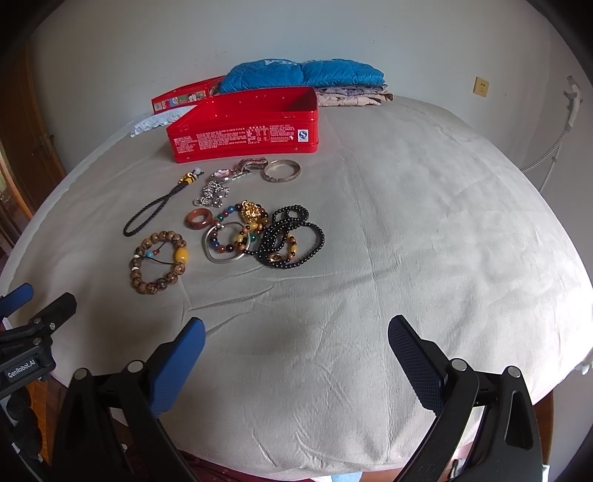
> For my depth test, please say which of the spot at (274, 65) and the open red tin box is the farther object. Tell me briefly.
The spot at (274, 65) sits farther back.
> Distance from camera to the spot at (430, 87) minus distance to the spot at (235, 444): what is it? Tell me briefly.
Estimated 54.3 cm.
